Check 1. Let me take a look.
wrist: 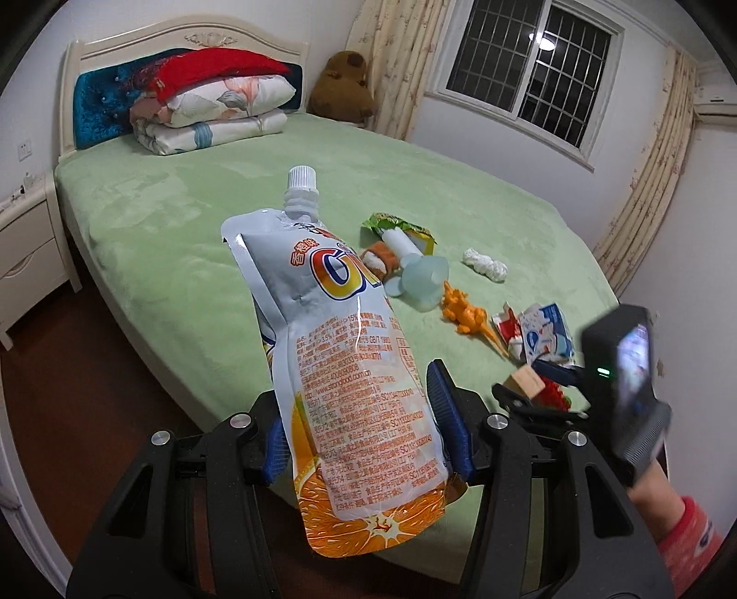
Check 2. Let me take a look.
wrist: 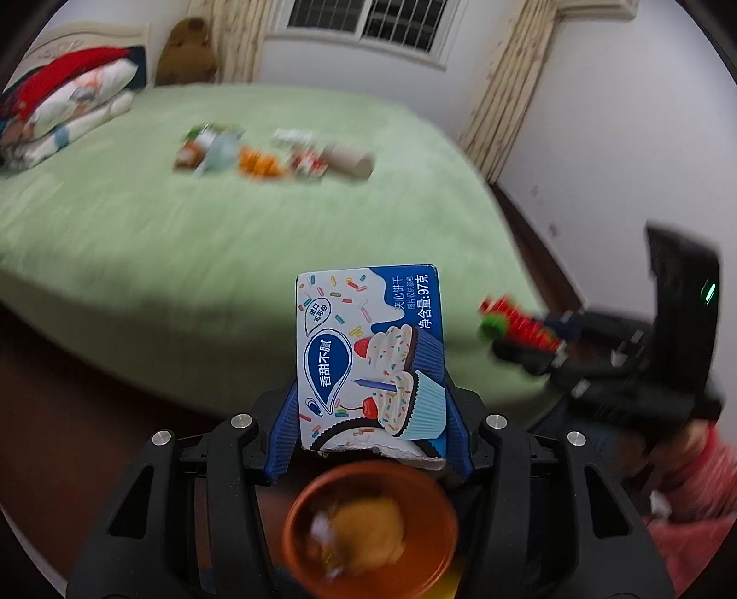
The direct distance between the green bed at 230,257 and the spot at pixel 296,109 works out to 78 cm.
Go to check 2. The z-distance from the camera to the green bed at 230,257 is 23 cm.
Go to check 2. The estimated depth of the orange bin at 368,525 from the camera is 39 cm.
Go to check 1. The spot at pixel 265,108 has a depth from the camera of 97 cm.
